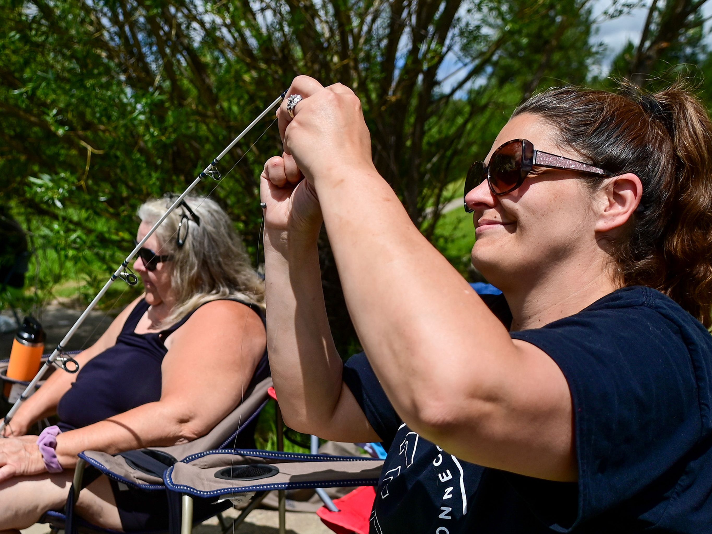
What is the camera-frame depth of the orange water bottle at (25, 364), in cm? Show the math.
Edge pixels: (31, 316), (13, 402)
Real size parallel to the image plane ≈ 36.0 cm
Size in the image = sqrt((31 - 13)^2 + (402 - 316)^2) = 88 px
Focal length ≈ 750 px
Depth = focal length * real size / size in the image = 750 * 36.0 / 88 = 306.8 cm
